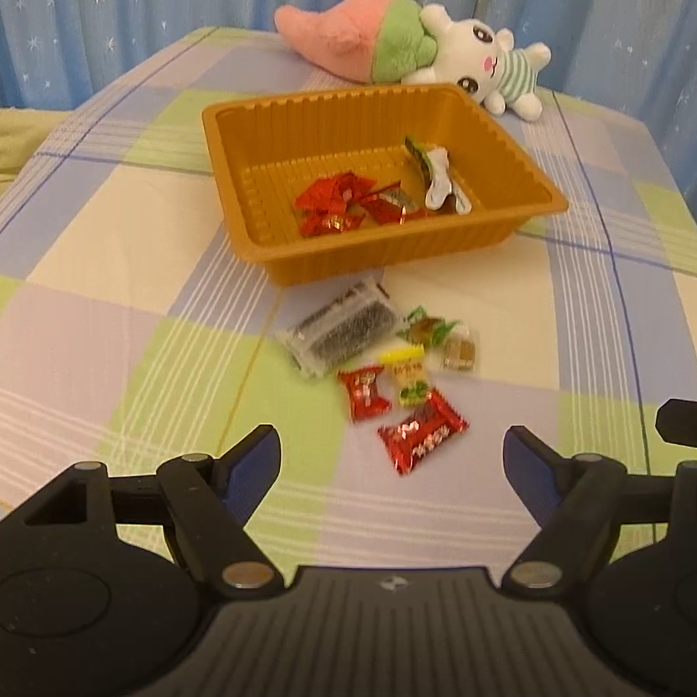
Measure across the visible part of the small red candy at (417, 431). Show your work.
Real size ≈ 5.0 cm
Edge pixels: (389, 454), (451, 406)
Size in pixels = √((451 − 389)² + (454 − 406)²) = 78 px
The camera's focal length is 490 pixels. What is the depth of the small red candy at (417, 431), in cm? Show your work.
Distance = focal length × real size ÷ size in pixels = 490 × 5.0 ÷ 78 = 31.4 cm
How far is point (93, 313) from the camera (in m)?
0.326
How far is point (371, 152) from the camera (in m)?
0.498
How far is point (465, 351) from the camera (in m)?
0.345
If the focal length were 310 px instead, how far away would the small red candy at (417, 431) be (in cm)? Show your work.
Distance = focal length × real size ÷ size in pixels = 310 × 5.0 ÷ 78 = 19.9 cm
